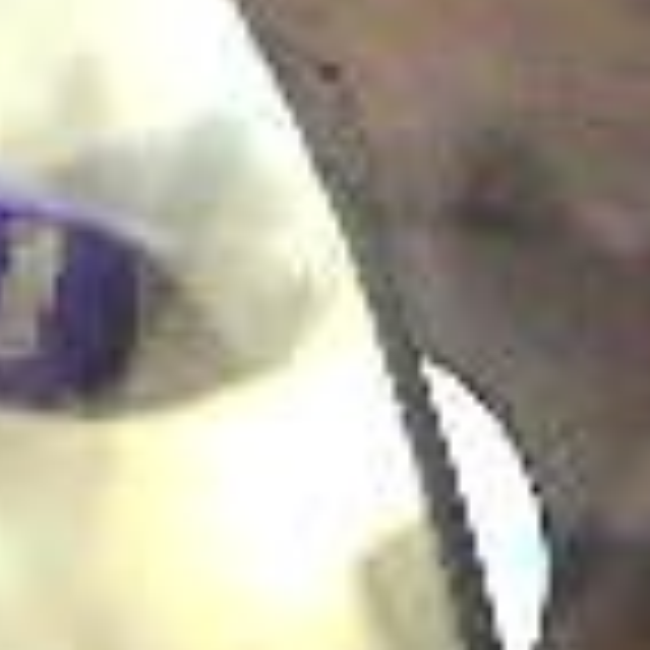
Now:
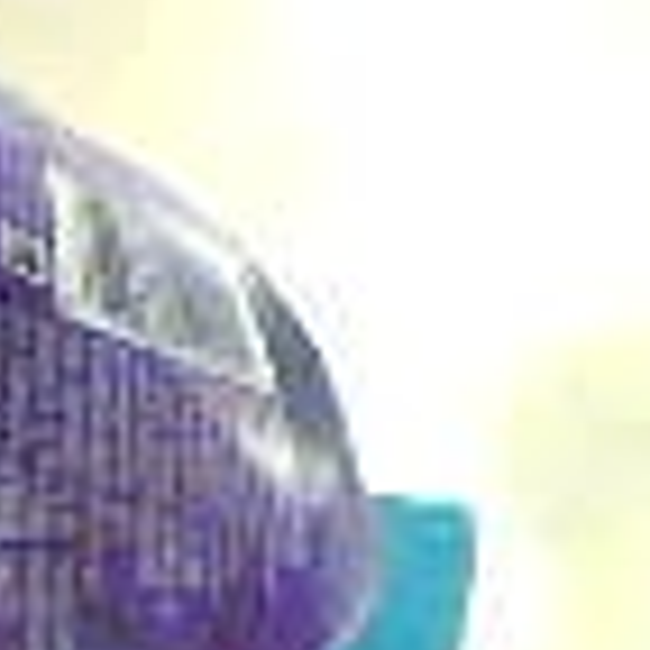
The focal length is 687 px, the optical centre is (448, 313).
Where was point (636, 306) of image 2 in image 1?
out of view
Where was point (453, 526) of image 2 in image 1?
out of view
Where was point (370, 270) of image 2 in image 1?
out of view
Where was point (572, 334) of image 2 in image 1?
out of view
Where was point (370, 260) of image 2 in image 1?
out of view
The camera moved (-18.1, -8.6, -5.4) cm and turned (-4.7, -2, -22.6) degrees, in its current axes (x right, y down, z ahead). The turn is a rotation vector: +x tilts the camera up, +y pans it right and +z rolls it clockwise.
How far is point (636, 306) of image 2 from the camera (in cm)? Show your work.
In image 1: out of view, so can't triangulate
Depth by eye: about 23.2 cm
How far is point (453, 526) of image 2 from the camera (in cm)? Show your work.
In image 1: out of view, so can't triangulate
Depth by eye: about 22.3 cm
